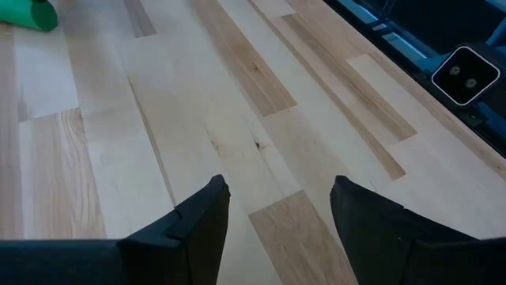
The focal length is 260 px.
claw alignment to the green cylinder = 229mm left, 91mm up.
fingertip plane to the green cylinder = 174mm.
